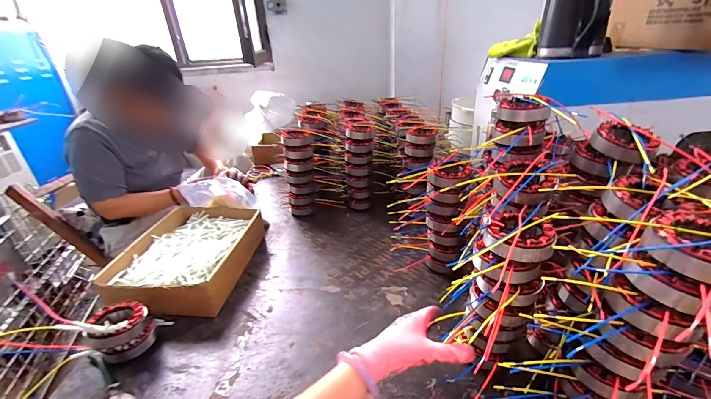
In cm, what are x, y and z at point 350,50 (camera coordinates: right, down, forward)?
(-3.7, -103.3, 218.5)

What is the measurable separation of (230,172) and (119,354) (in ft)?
2.21

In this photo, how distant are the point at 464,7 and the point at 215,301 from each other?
150.4 cm

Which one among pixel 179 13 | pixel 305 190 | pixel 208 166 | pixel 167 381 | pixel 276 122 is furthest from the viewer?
pixel 179 13

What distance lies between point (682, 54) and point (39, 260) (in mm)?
2031

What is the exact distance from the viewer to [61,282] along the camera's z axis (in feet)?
3.90

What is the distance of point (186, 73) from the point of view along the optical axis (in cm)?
176.6

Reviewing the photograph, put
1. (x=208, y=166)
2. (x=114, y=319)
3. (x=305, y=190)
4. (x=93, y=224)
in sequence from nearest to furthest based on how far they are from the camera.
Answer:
(x=114, y=319) < (x=305, y=190) < (x=93, y=224) < (x=208, y=166)

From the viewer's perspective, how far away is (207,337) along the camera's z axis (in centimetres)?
60.9

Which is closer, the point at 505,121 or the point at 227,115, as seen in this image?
the point at 505,121

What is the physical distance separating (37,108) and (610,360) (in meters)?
2.67

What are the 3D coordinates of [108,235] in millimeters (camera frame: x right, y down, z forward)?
(-859, 124, 1101)

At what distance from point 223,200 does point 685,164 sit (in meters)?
0.98

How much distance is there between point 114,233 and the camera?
3.550 ft

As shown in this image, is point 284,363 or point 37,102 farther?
point 37,102

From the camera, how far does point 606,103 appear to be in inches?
31.49

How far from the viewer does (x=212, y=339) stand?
605mm

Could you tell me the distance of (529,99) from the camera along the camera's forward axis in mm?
611

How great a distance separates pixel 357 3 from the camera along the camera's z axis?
6.659ft

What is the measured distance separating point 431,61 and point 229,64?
1238 mm

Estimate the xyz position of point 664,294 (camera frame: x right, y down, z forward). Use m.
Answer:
(0.319, 0.099, 0.327)

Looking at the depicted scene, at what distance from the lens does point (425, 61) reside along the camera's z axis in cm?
153.1

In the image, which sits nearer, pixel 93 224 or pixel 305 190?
pixel 305 190
